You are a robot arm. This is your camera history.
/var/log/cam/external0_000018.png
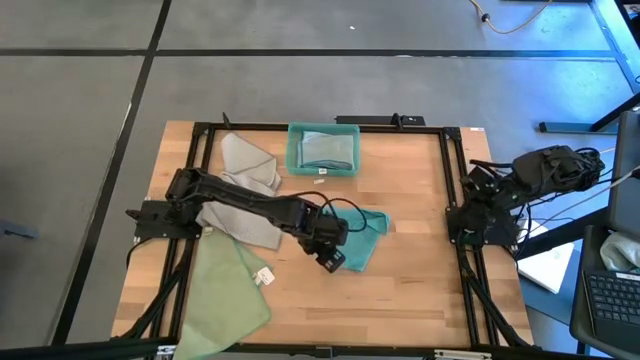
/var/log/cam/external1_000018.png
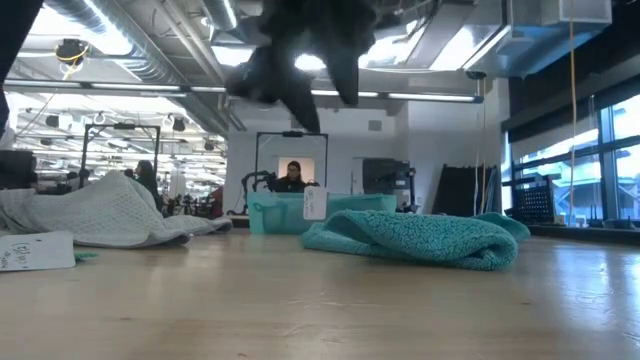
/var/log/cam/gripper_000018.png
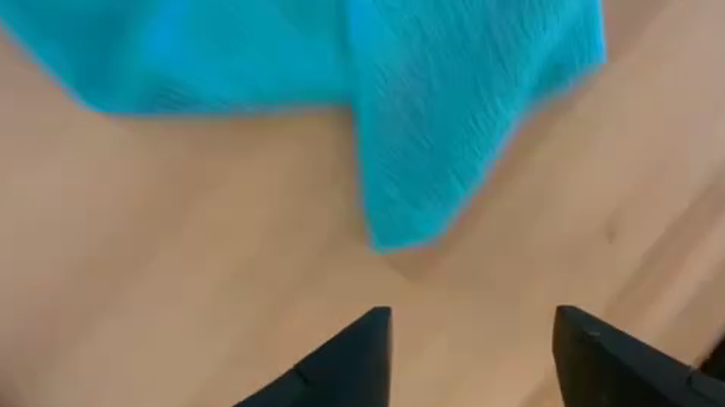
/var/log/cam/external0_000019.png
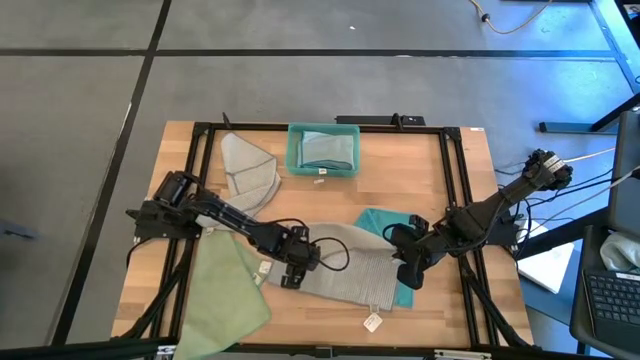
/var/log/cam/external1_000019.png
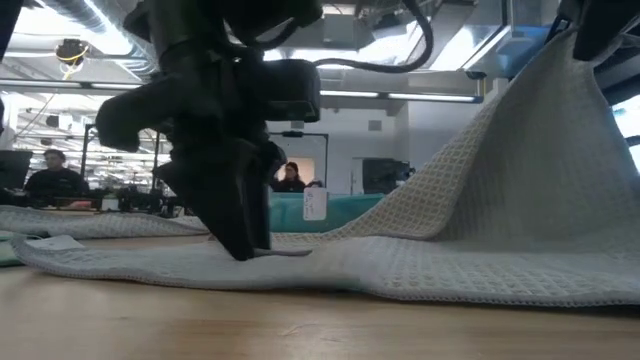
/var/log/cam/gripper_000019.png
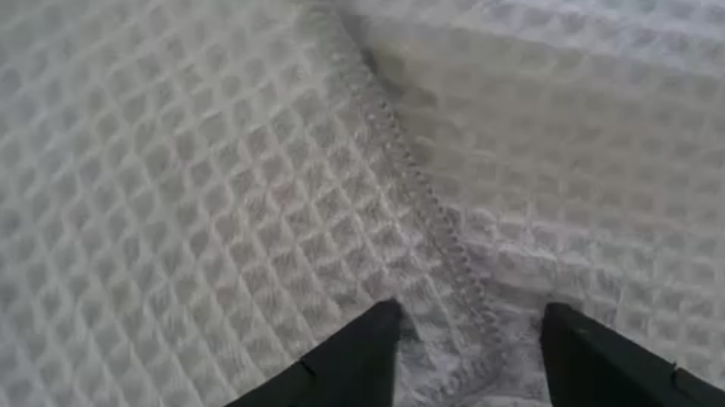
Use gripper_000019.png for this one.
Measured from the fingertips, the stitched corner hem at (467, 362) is 8 mm away.
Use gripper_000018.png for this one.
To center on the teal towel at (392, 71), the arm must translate left.
